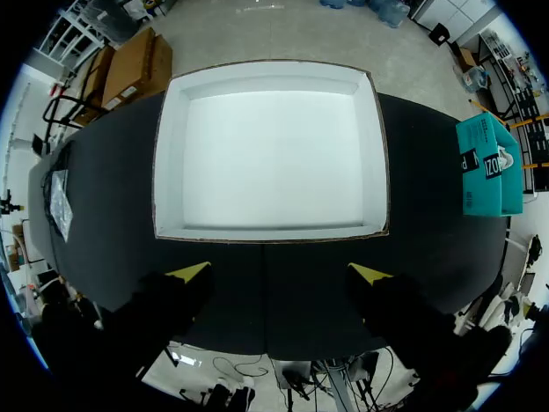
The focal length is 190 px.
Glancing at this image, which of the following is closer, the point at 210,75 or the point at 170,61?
the point at 210,75

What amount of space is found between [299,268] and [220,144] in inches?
11.74

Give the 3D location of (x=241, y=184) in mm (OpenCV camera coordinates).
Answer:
(-64, -42, 354)

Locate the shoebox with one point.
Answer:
[484,165]

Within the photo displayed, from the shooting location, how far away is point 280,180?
13.85 inches

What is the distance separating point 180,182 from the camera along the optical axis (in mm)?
349

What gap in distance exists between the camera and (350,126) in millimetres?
342

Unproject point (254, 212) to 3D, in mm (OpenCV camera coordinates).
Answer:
(-38, 13, 355)

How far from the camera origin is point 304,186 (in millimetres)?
351

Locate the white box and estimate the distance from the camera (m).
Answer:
(267, 153), 0.350 m

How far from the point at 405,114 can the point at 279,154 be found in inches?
13.44

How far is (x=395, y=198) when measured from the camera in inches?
13.65

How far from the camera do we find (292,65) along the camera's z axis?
0.257 meters

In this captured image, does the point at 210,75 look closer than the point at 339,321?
Yes

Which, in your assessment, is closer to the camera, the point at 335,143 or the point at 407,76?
the point at 335,143

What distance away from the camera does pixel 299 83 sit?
0.313m

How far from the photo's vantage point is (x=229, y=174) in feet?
1.161

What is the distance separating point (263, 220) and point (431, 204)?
0.418 meters

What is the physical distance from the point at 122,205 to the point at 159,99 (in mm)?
293
